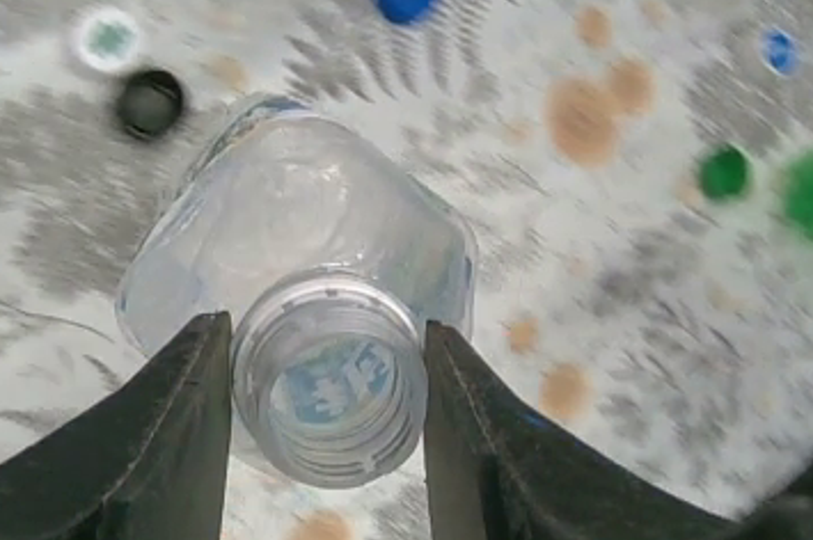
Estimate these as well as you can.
Two claims: the black cap at column 152, row 101 is to the left of the green cap at column 727, row 170, or the black cap at column 152, row 101 is to the right of the green cap at column 727, row 170, from the camera's view. Which direction appears in the false claim: left or right? Answer: Right
If the arm must grab whichever item is horizontally nearer the right edge of the image, which does it take, the black cap at column 152, row 101 or the green cap at column 727, row 170? Answer: The green cap
